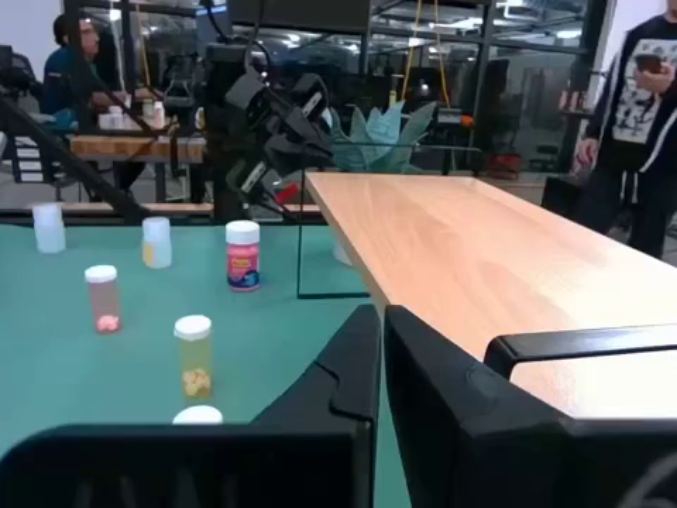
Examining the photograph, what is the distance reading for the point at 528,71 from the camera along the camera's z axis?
14.813 ft

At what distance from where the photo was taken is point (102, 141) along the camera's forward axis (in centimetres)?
170.3

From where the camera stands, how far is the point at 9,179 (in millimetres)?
1911

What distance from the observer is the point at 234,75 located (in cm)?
57.6

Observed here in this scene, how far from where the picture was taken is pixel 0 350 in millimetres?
403

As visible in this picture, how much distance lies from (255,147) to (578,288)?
0.45 m

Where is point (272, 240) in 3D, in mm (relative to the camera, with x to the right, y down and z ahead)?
(-100, -21, 704)

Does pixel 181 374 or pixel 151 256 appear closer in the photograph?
pixel 181 374

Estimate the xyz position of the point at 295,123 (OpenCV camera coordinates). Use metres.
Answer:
(-0.052, -0.158, 0.555)

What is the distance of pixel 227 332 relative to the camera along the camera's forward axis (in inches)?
17.99

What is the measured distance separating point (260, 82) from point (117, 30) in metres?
3.40

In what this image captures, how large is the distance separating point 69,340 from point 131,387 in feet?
0.34

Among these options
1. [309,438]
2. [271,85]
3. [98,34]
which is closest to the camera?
[309,438]

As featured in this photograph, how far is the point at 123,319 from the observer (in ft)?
1.53

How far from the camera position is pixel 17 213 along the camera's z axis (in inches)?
28.43

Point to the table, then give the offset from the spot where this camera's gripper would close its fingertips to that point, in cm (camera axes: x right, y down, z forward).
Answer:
(576, 282), offset (11.6, -0.2, 13.6)

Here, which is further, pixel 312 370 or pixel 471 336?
pixel 471 336

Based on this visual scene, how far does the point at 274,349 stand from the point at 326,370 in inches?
14.64
